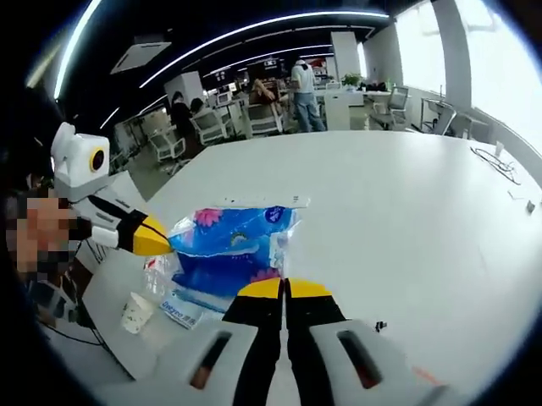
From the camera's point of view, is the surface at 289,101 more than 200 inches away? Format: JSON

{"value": false}

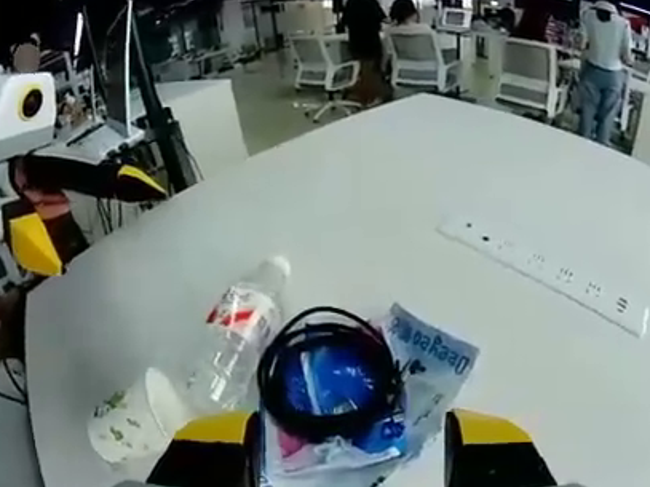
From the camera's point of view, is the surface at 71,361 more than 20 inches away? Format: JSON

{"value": false}

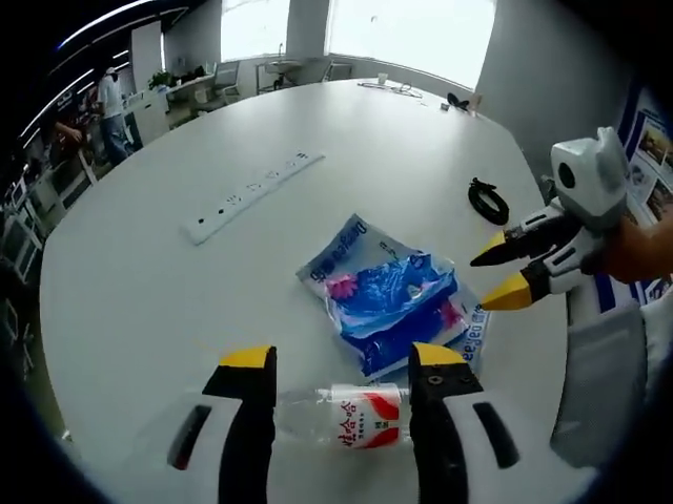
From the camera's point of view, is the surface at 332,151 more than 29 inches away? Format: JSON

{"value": false}

